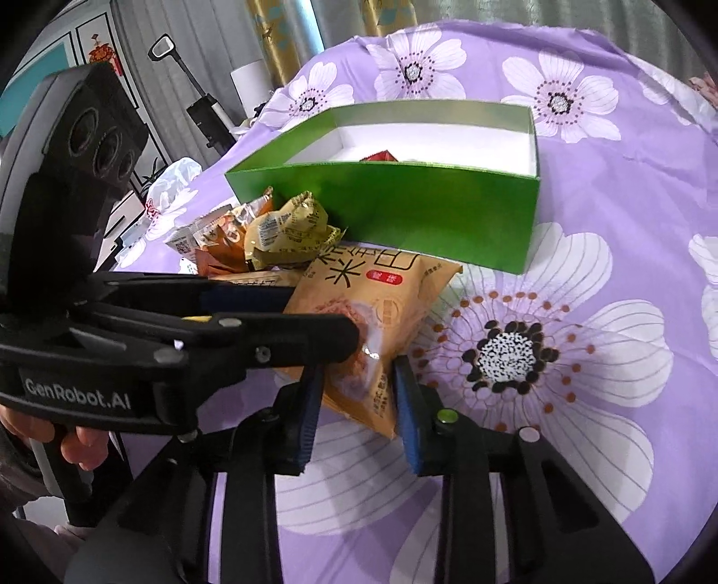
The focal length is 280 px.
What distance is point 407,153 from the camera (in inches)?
12.34

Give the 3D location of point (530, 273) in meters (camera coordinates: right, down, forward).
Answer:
(0.112, -0.013, 0.157)

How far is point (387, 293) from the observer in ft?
0.374

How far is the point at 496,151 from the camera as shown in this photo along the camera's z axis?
0.873 feet

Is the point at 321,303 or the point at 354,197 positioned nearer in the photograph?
the point at 321,303

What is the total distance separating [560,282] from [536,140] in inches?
3.91

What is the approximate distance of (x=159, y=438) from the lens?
13.1 cm

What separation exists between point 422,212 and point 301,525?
7.30 inches

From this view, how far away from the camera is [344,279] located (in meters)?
0.125

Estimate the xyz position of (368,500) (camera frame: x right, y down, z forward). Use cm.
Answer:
(0.3, 9.1, 9.6)

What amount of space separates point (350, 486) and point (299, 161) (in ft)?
1.099

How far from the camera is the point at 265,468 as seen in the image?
0.055 m

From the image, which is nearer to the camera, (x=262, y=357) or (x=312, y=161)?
(x=262, y=357)

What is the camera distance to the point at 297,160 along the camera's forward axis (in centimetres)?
30.8

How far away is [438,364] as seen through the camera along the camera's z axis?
0.443 ft

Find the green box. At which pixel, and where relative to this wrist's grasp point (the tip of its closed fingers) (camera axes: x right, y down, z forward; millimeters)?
(404,202), offset (27, -93, 36)

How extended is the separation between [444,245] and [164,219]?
18.02 inches

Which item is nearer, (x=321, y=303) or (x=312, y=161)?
(x=321, y=303)
